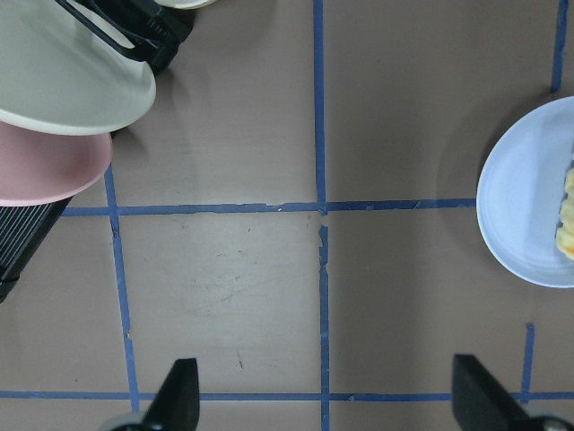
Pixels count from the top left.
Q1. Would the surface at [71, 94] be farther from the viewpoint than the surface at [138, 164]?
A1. No

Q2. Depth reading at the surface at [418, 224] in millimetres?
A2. 467

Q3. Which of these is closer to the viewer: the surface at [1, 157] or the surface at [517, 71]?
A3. surface at [1, 157]

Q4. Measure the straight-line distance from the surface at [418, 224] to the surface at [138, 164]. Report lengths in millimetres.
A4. 322

